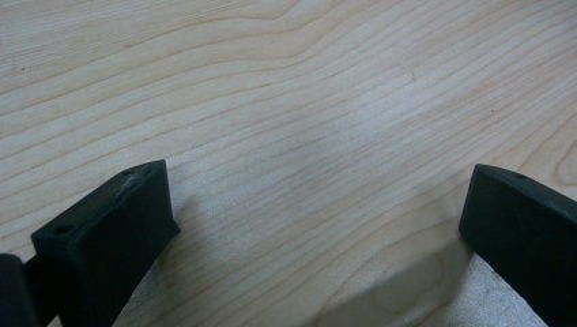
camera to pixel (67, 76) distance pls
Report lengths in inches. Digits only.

4.8

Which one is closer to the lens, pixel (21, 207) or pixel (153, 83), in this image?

pixel (21, 207)

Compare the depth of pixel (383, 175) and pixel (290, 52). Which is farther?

pixel (290, 52)

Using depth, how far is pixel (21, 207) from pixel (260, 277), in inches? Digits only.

3.3

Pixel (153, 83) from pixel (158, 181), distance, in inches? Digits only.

2.4

